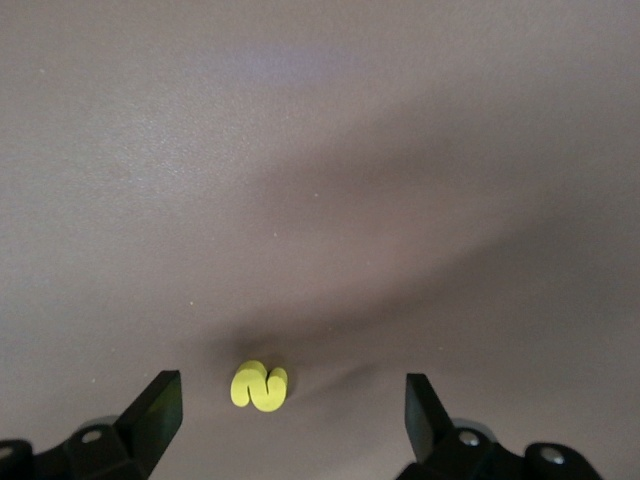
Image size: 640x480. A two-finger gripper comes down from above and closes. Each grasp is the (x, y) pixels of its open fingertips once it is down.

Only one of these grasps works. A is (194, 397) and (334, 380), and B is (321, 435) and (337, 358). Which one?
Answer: A

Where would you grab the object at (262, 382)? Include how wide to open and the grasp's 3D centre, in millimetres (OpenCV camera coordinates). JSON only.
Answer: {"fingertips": [[252, 420], [270, 342]], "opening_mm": 42, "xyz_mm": [-28, 65, 179]}

